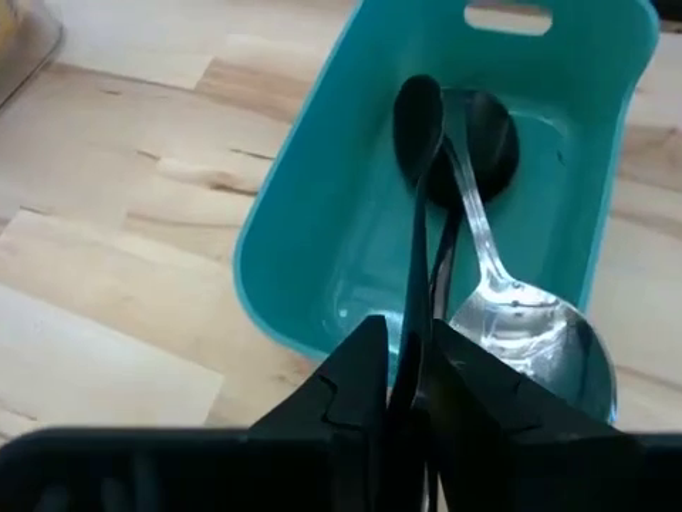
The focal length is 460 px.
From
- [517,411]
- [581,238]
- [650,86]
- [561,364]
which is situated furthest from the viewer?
[650,86]

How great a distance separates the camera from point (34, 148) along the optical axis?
0.860 feet

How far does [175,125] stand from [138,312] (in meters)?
0.10

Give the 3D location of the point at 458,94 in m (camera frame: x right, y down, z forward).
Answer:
(0.049, -0.067, 0.190)

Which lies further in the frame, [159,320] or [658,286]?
[159,320]

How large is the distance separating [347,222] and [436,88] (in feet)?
0.21

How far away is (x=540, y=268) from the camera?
0.572ft

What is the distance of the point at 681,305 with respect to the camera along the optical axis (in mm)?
163

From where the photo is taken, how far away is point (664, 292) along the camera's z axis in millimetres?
166

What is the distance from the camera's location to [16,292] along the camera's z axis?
0.739ft

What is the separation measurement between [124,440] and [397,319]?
0.15 metres

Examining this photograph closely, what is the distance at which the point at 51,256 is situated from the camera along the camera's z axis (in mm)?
230

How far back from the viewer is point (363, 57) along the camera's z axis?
17.8cm

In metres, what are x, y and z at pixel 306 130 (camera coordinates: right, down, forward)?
(-0.012, -0.043, 0.157)

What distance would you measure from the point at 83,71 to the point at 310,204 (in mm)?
204

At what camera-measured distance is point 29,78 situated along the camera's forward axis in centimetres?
28.6

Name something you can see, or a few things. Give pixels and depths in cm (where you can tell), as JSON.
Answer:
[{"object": "metal spoon", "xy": [512, 306], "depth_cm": 11.4}, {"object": "teal bin", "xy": [320, 185], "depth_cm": 17.0}, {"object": "black utensil", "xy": [417, 199]}]
